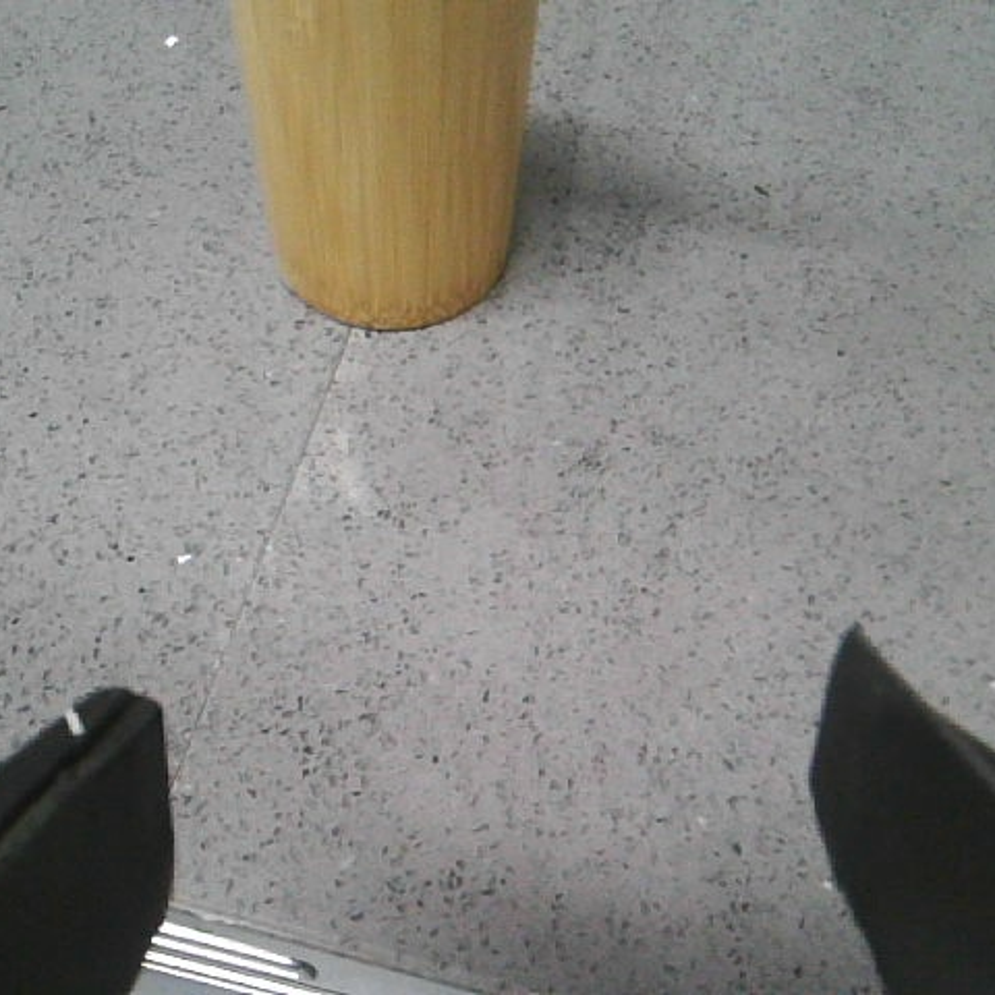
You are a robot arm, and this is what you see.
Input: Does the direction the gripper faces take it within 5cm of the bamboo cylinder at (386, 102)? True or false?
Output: False.
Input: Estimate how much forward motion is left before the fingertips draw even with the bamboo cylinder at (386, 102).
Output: The bamboo cylinder at (386, 102) is 0.173m ahead.
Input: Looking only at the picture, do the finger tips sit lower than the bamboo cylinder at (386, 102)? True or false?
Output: True.
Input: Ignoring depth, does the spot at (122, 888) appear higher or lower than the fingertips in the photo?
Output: The spot at (122, 888) is lower in the photo.
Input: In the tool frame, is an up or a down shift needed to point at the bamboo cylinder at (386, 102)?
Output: It's up in the gripper's frame.
